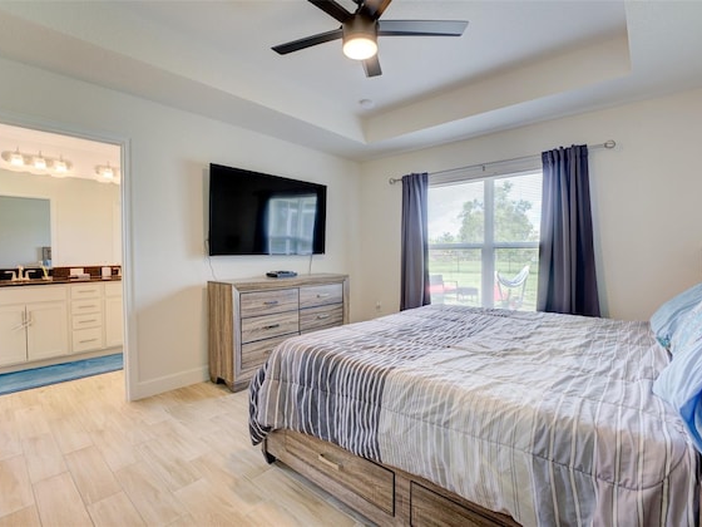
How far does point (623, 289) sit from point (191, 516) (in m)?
3.46

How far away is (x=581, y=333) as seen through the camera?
199 centimetres

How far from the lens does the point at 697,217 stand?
253 cm

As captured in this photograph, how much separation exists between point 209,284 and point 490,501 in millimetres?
2826

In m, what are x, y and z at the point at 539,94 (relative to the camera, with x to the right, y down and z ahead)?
(1.54, -1.38, 2.70)

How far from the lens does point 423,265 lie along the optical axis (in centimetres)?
402

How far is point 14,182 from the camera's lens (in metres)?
3.97

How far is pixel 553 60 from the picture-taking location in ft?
8.62

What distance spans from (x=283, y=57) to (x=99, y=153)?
10.2ft

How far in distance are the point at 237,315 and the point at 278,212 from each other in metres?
1.27

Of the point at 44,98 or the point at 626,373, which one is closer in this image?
the point at 626,373

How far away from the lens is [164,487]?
5.73 ft

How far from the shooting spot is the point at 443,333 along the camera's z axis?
204 centimetres

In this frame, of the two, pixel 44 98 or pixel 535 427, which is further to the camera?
pixel 44 98

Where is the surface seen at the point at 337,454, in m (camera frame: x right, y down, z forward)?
(-0.06, 0.87, 1.54)

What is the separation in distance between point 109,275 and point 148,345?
2.10 meters

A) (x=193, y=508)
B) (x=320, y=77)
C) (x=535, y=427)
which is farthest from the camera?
(x=320, y=77)

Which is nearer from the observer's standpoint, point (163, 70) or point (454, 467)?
point (454, 467)

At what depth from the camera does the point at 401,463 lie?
1284mm

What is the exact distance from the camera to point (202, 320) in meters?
3.24

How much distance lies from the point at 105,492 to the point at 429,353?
1.75m

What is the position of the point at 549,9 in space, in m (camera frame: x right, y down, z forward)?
(1.27, -1.62, 2.11)

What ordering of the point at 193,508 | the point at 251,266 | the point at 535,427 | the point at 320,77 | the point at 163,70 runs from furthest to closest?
the point at 251,266
the point at 320,77
the point at 163,70
the point at 193,508
the point at 535,427
